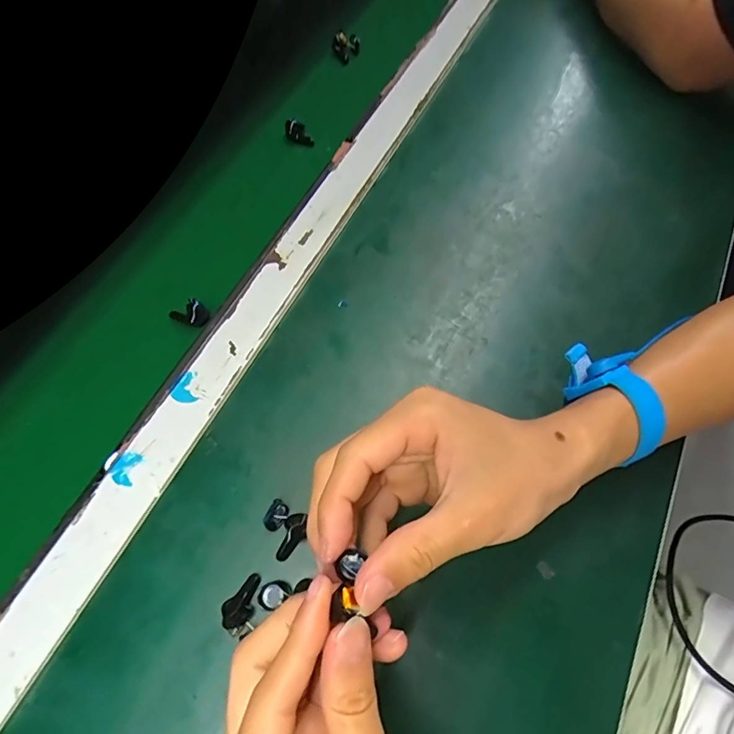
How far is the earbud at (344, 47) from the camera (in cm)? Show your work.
Endpoints: (342, 30), (342, 64)
True size: about 3.6 cm
Size in the image = 64 - 30 = 34 px
Focal length: about 470 px
Distance from the camera = focal length * true size / size in the image = 470 * 3.6 / 34 = 49.8 cm
